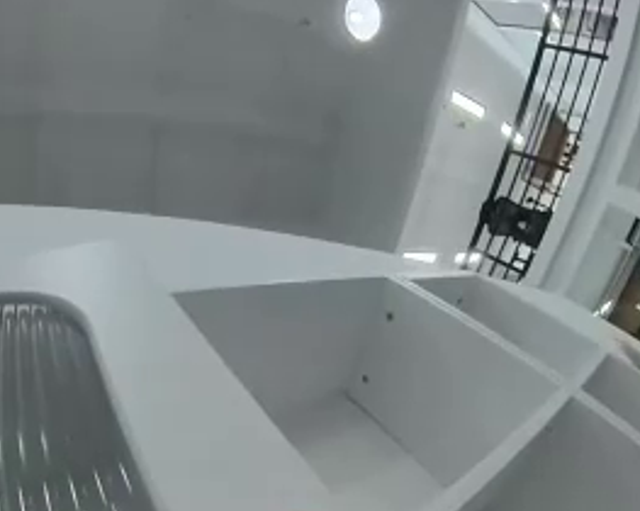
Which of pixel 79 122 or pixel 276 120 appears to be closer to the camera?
pixel 79 122

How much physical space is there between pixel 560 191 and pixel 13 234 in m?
4.81

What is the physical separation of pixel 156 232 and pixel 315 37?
4427 millimetres

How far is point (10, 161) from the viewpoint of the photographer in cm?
335.4

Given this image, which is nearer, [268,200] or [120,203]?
[120,203]

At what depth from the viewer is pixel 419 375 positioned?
0.55 meters

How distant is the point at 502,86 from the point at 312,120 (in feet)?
11.60

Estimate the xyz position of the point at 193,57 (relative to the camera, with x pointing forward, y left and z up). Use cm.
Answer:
(417.2, 142.7, 239.1)

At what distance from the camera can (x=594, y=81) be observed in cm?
368.3

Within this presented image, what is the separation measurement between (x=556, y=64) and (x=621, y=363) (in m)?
4.91

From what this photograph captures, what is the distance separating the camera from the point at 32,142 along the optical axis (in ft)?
11.35

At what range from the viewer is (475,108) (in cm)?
600.2

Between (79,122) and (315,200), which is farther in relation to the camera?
(315,200)

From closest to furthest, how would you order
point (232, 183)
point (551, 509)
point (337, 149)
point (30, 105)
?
point (551, 509), point (30, 105), point (232, 183), point (337, 149)

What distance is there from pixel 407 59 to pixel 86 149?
4327 millimetres

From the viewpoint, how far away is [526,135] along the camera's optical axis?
14.764 ft

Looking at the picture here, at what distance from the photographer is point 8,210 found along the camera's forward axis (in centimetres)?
136.9

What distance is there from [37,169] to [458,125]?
588.1 cm

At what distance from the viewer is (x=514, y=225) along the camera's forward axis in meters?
4.49

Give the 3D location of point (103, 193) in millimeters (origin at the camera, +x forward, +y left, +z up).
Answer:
(4088, 2535, 843)

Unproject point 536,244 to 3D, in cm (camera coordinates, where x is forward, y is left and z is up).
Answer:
(425.0, -263.1, 23.6)

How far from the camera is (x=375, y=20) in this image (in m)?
4.04

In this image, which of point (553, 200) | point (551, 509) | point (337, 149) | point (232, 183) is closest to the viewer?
point (551, 509)
